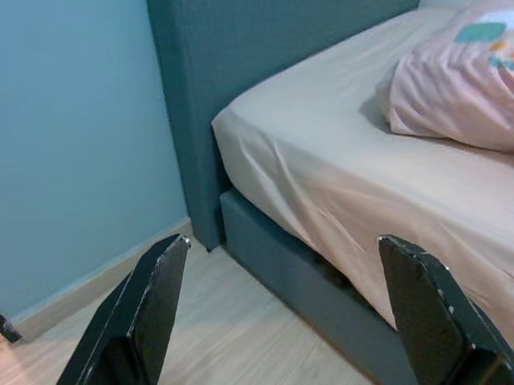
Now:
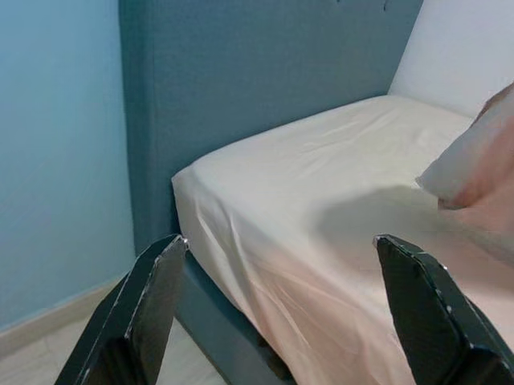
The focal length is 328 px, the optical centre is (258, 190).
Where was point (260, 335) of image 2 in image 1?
[315, 252]
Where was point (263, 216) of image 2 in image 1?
[306, 140]
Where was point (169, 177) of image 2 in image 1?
[209, 120]
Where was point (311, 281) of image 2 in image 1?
[360, 189]
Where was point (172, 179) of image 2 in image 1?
[212, 122]
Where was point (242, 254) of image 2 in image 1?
[291, 178]
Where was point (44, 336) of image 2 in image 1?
hidden
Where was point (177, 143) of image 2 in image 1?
[213, 84]
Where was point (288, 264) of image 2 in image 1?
[336, 178]
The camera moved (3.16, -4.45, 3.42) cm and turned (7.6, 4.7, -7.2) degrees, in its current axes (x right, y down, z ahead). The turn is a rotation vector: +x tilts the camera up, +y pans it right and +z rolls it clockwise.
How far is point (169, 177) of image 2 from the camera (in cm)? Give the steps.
In image 1: (209, 120)
Lens distortion: small
With the camera's turn undone = (209, 120) rotated by (-7.6, -4.7, 7.2) degrees = (189, 157)
Disparity in x = 189 - 169 = 20 px
Pixels from centre = 189 - 258 = -69 px
Depth = (focal length * move right - pixels from centre * move ahead) / disparity = (328 * 3.16 - (-69) * 3.42) / 20 = (1036.48 - (-235.98)) / 20 = 1272.46 / 20 = 63.6 cm
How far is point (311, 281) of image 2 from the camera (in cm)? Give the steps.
In image 1: (360, 189)
Lens distortion: small
With the camera's turn undone = (360, 189) rotated by (-7.6, -4.7, 7.2) degrees = (329, 243)
Disparity in y = 243 - 281 = -38 px
Pixels from centre = 243 - 190 = 53 px
Depth = (focal length * move down - pixels from centre * move ahead) / disparity = (328 * (-4.45) - 53 * 3.42) / (-38) = (-1459.6 - 181.26) / (-38) = -1640.86 / (-38) = 43.2 cm
